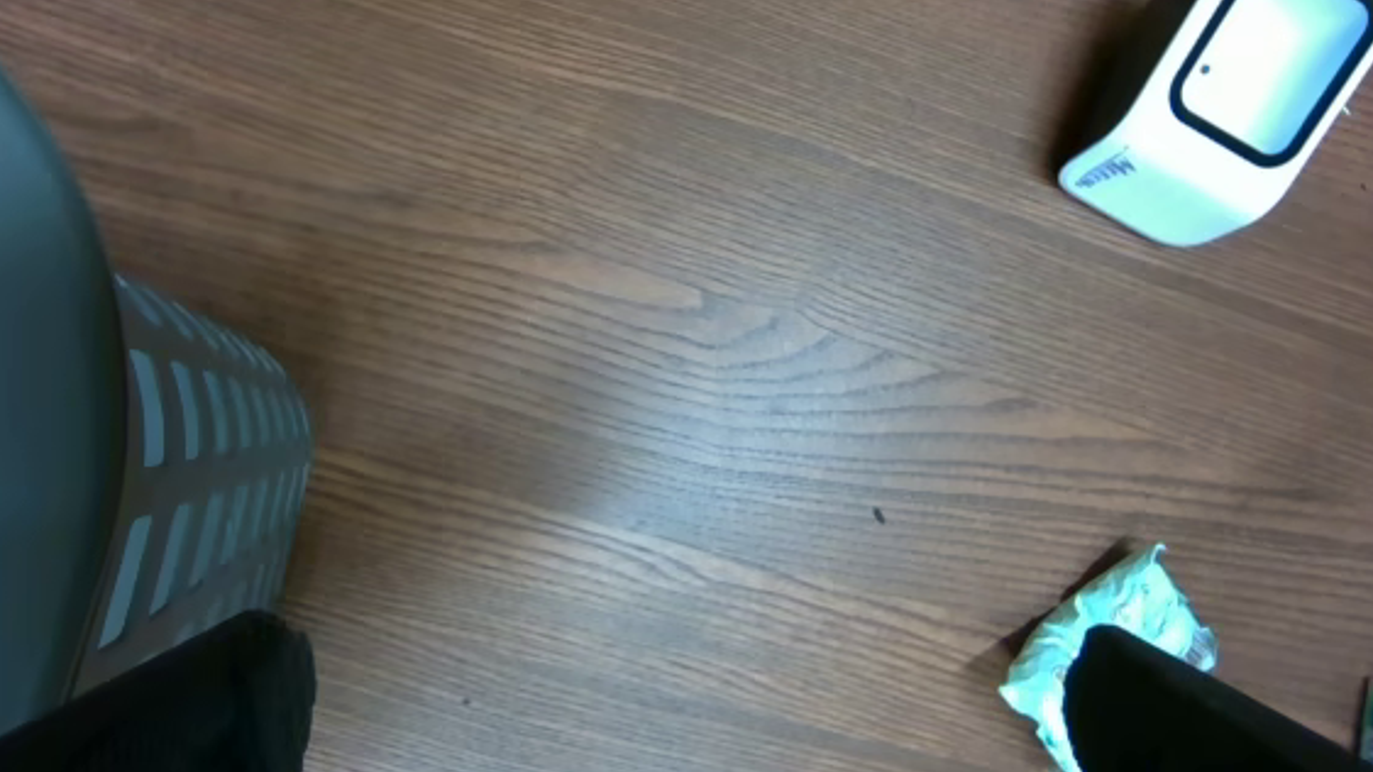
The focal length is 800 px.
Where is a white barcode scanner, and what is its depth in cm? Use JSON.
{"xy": [1259, 35], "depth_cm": 35.6}
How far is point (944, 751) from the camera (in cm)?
40.9
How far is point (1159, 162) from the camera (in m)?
0.369
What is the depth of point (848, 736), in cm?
40.1
